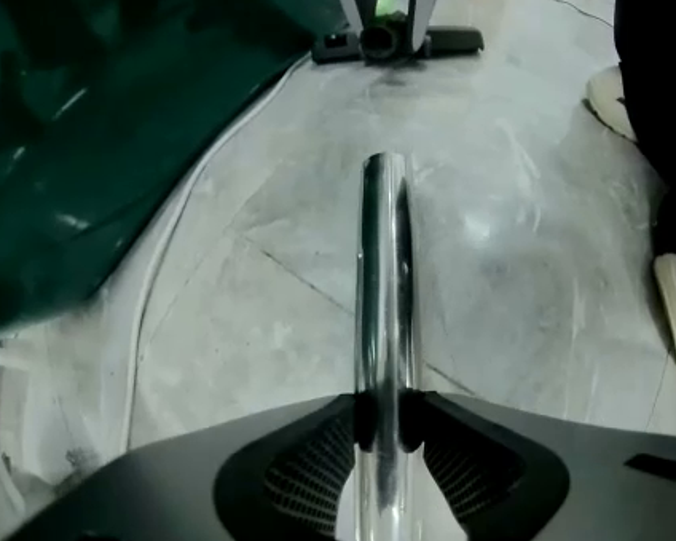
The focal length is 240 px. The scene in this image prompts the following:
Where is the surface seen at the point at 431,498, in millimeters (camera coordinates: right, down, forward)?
(54, 151, 113)

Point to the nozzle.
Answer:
(397, 42)

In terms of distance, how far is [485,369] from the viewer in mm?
130

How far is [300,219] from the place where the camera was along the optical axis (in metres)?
0.219

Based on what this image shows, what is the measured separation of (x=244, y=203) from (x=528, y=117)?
12.96 inches

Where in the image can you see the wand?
(386, 283)

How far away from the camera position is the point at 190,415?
180 millimetres

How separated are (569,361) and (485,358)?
0.064 m

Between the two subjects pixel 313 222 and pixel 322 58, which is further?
pixel 322 58

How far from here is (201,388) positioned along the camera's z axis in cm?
18.6

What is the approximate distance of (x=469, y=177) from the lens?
7.26 inches

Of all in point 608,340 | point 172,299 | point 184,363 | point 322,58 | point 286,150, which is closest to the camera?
point 608,340

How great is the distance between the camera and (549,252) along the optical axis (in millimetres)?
141

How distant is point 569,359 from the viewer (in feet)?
0.363

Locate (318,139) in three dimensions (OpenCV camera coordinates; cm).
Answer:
(-2.6, -14.7, 25.6)

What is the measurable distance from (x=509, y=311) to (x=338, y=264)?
132 mm

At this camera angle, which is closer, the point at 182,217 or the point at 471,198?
the point at 471,198

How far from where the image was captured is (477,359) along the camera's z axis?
13.4cm

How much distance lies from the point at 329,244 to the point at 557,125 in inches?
11.37
